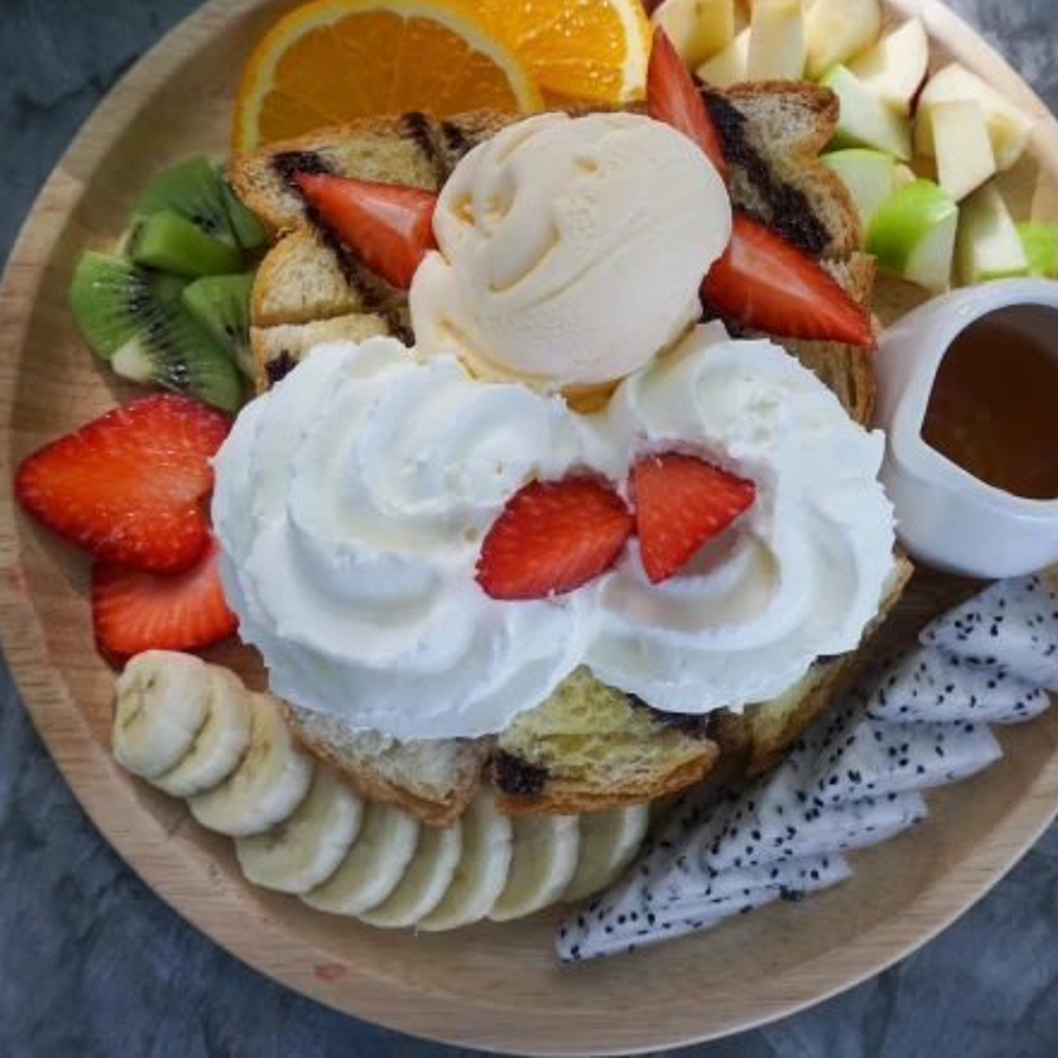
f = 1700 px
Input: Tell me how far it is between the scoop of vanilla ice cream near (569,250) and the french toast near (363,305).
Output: 7.6 cm
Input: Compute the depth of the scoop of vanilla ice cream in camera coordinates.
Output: 33.4 cm
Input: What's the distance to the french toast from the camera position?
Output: 39.0 cm
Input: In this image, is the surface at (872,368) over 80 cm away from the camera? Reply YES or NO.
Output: NO
